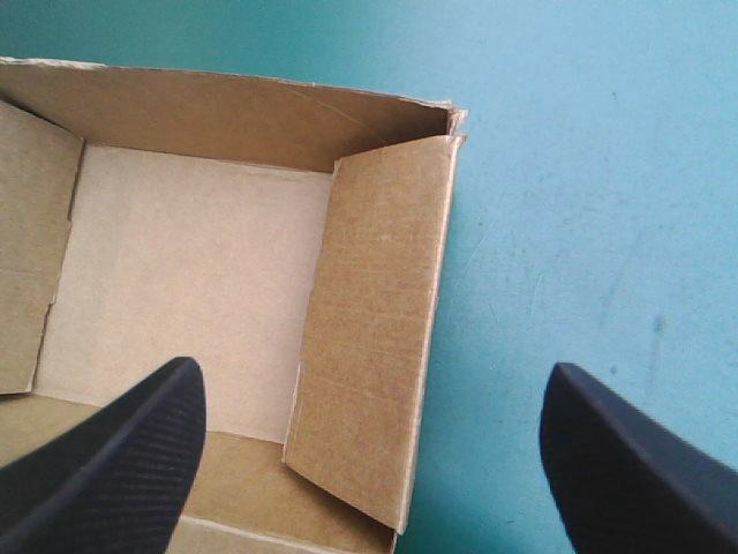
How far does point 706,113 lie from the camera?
1.148 feet

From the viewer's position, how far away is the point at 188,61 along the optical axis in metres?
0.40

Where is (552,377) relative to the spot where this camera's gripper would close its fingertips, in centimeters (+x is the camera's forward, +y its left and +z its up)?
(-0.6, -3.6, 0.6)

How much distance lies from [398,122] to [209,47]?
7.72 inches

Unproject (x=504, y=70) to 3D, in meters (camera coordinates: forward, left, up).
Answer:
(0.370, -0.089, 0.116)

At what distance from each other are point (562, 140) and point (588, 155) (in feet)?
0.06

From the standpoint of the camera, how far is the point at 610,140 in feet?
1.17

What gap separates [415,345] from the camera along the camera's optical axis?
0.24 meters

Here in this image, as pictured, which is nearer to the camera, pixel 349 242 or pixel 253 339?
pixel 349 242

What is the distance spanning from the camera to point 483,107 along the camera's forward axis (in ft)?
1.21

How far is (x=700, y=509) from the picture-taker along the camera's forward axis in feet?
0.23

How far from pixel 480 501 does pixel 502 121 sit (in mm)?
232

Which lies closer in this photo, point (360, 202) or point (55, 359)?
point (360, 202)

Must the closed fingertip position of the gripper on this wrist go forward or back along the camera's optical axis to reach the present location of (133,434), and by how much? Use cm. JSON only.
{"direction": "back", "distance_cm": 3.3}

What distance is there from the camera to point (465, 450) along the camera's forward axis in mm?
341

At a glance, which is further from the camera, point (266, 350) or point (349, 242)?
point (266, 350)

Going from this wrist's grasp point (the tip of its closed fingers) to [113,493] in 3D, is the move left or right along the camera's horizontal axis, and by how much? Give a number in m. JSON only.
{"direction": "left", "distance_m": 0.038}

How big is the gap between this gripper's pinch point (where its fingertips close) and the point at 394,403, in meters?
0.12

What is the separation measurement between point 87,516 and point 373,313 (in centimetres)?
19.4

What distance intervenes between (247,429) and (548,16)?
32.6cm

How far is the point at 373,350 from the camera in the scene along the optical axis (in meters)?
0.26

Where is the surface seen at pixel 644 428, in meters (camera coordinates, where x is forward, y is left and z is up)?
(0.092, -0.044, -0.029)

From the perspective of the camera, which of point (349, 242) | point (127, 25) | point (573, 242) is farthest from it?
point (127, 25)

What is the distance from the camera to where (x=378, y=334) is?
0.26 metres

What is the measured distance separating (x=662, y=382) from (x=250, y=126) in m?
0.28

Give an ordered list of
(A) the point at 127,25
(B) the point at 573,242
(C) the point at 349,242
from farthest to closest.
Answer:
(A) the point at 127,25, (B) the point at 573,242, (C) the point at 349,242

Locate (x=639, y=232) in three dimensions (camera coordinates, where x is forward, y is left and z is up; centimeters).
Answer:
(34.6, -16.4, 1.1)
